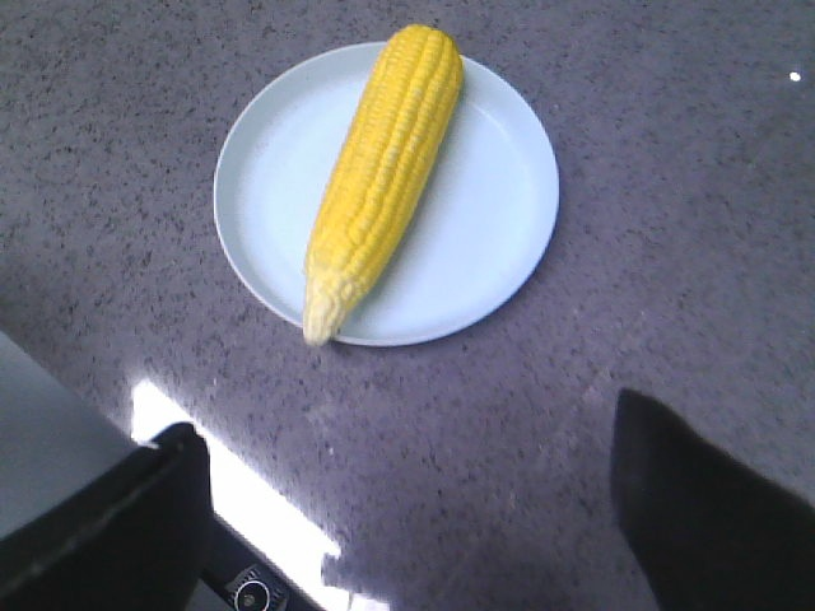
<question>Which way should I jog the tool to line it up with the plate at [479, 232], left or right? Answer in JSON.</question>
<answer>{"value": "right"}</answer>
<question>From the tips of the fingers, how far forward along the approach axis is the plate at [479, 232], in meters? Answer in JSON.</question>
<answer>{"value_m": 0.239}</answer>
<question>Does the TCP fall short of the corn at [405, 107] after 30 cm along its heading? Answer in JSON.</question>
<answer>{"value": false}</answer>
